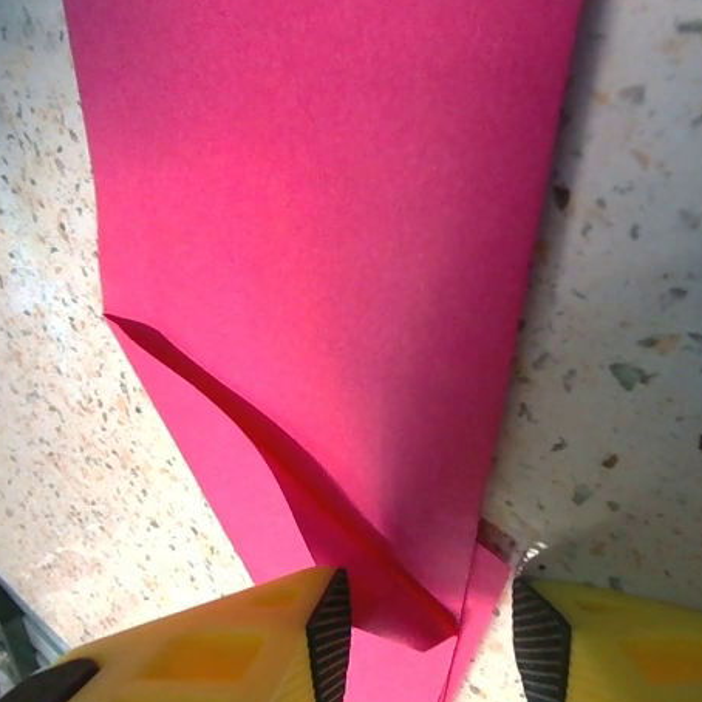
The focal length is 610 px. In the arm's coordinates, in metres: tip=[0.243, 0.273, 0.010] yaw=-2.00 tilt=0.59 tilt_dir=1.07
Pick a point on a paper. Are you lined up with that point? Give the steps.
Paper: pixel (320, 164)
Going straight down, the gripper lands at: (451, 583)
Gap right in the picture ≈ -0.019 m
Gap up in the picture ≈ 0.062 m
Picture right, in the arm's axes = (cos(yaw), sin(yaw)) = (cos(-2.00), sin(-2.00)) = (-0.416, -0.909)
Picture up, in the arm's axes = (-sin(yaw), cos(yaw)) = (0.909, -0.416)
Move = gap right × picture right + gap up × picture up = -0.019 × (-0.416, -0.909) + 0.062 × (0.909, -0.416) = (0.064, -0.009) m
Goal = tip + move = (0.243, 0.273) + (0.064, -0.009) = (0.307, 0.264) m
Length of the move = √(0.064² + (-0.009)²) = 0.065 m
Lined up (within 0.02 m)? 0.065 ≥ 0.02, so no
